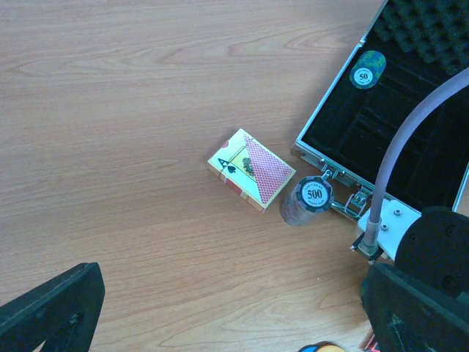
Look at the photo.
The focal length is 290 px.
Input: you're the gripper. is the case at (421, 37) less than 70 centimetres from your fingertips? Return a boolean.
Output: True
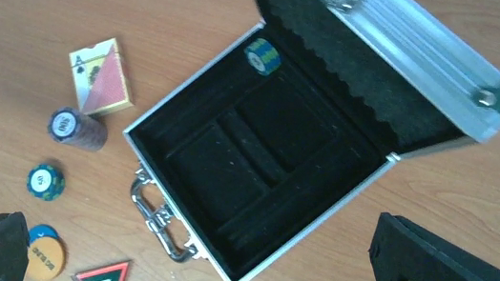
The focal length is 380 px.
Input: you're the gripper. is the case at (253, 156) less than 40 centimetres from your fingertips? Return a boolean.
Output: True
